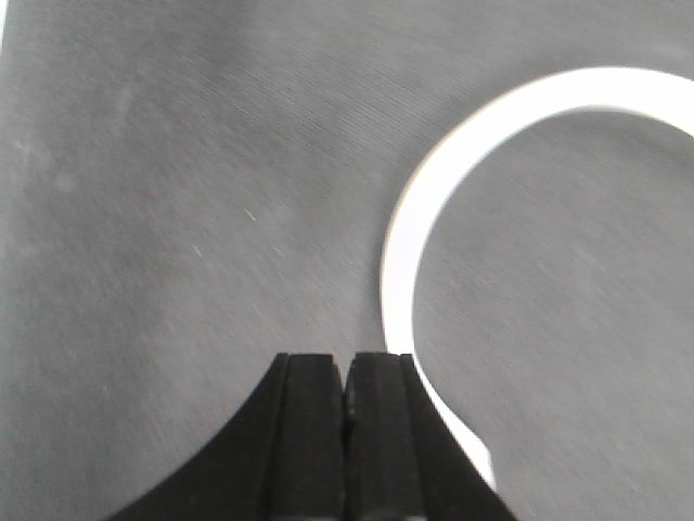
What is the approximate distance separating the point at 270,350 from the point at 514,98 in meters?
0.142

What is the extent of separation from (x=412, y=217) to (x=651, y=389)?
12.2cm

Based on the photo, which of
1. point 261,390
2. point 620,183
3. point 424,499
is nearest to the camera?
point 424,499

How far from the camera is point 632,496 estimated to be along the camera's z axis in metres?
0.225

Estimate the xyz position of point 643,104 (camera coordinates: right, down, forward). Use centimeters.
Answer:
(11.5, -4.9, 20.0)

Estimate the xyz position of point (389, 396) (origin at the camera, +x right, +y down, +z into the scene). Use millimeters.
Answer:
(10, 29, 96)

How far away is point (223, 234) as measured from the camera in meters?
0.238

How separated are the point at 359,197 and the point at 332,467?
0.156 meters

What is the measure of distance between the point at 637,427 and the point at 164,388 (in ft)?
0.674

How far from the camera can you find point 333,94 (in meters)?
0.228

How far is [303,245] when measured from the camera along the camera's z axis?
231 mm

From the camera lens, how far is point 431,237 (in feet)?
0.714

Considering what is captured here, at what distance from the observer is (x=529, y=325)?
226mm

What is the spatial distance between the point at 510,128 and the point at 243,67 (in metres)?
0.115

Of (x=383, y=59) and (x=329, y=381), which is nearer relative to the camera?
(x=329, y=381)

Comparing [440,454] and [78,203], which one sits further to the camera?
[78,203]

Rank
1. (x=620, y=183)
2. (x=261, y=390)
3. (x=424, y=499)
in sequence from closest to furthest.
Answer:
(x=424, y=499)
(x=261, y=390)
(x=620, y=183)

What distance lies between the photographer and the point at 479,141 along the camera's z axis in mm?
207

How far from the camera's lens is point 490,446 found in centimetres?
22.5

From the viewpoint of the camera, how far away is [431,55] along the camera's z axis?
0.723 feet

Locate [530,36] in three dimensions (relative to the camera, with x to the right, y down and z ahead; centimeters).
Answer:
(7.8, -7.9, 21.3)

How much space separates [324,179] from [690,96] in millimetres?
140

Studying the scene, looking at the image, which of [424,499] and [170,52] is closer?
[424,499]
